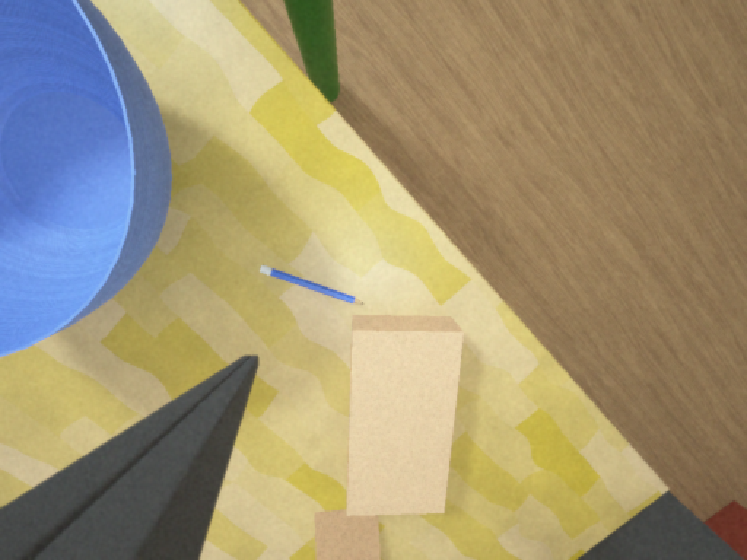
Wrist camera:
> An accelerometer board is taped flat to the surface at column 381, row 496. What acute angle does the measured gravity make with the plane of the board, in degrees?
About 90 deg
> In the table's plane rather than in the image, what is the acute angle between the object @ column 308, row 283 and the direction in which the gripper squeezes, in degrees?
About 20 deg
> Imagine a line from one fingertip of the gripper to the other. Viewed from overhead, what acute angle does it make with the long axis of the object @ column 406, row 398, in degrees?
About 89 deg
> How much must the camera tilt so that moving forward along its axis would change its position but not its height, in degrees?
About 76 deg
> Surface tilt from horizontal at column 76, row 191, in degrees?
About 0 deg
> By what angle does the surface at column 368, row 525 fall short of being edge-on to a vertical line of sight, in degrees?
About 72 deg
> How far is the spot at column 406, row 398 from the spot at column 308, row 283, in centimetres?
About 15 centimeters
